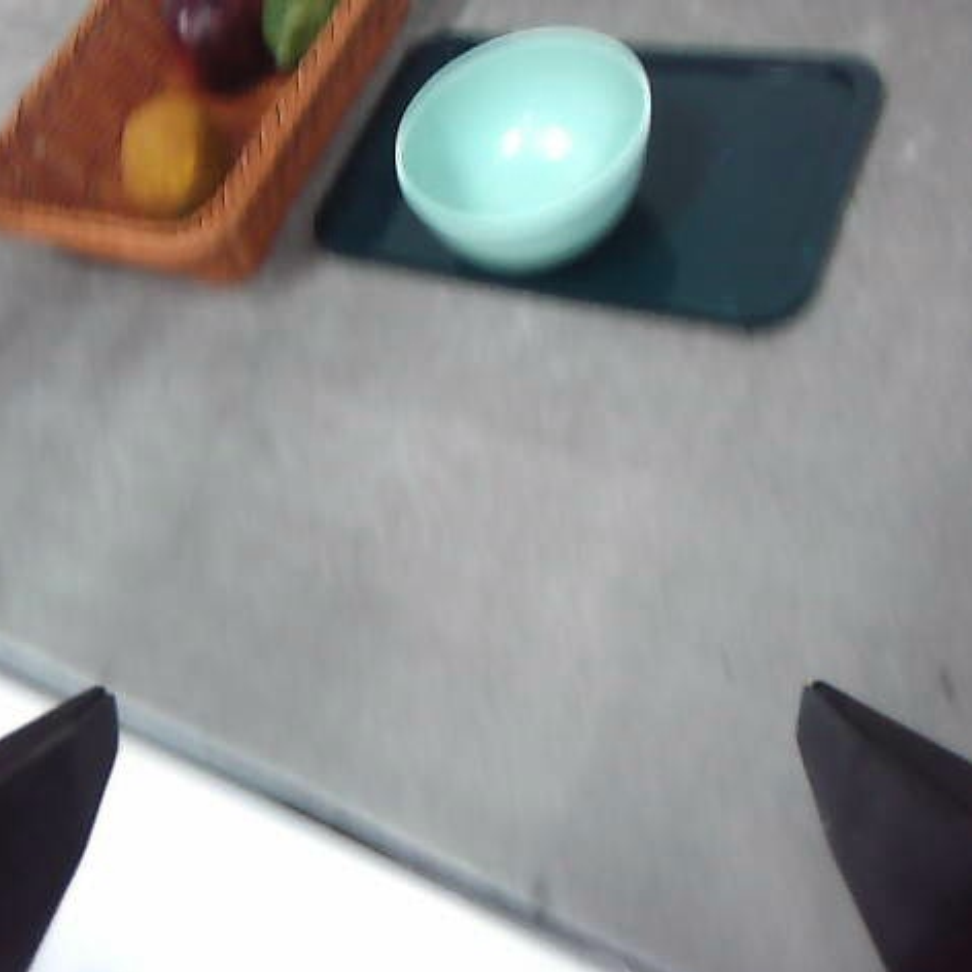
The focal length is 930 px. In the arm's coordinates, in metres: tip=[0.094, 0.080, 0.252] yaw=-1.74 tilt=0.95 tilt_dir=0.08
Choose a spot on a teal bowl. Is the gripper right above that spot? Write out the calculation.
Teal bowl: pixel (519, 143)
Going straight down, the gripper lands at: (686, 917)
Gap right in the image ≈ -0.037 m
Gap up in the image ≈ 0.363 m
Image right, in the arm's axes = (cos(yaw), sin(yaw)) = (cos(-1.74), sin(-1.74)) = (-0.168, -0.986)
Image up, in the arm's axes = (-sin(yaw), cos(yaw)) = (0.986, -0.168)
Move = gap right * image right + gap up * image up = -0.037 * (-0.168, -0.986) + 0.363 * (0.986, -0.168) = (0.364, -0.025) m
Target = tip + move = (0.094, 0.080) + (0.364, -0.025) = (0.458, 0.055) m
Distance to move = sqrt(0.364^2 + (-0.025)^2) = 0.365 m
Lined up (within 0.02 m)? 0.365 >= 0.02, so no
